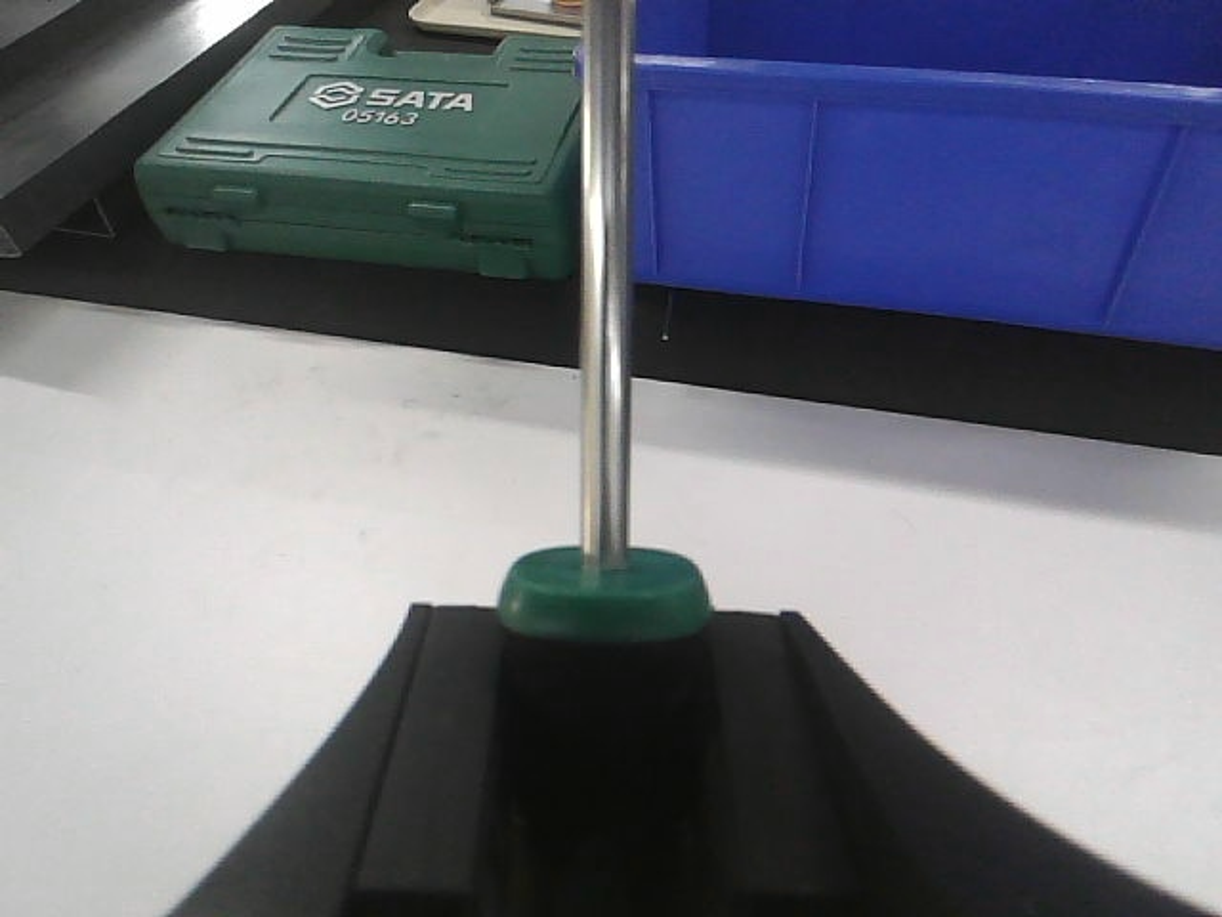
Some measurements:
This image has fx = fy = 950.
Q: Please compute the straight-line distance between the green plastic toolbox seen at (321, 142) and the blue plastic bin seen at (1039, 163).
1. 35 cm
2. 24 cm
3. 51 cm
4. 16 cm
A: 3
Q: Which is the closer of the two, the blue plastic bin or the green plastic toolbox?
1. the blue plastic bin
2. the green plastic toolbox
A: 1
